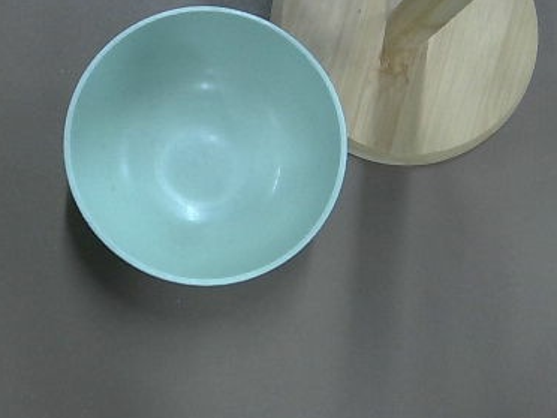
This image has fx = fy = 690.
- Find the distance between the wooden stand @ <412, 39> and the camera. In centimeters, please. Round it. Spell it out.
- thirty-seven centimetres
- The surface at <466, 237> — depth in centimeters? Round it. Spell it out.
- forty centimetres
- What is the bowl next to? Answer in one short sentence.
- The bowl is next to a round wooden base with a post.
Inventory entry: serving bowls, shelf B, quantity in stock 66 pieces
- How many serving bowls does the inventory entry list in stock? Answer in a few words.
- 66 pieces
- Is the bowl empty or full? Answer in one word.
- Empty
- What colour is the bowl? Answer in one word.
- Green
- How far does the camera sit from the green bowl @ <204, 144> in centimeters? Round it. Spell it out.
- thirty-seven centimetres
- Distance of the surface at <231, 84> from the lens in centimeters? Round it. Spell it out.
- thirty-six centimetres
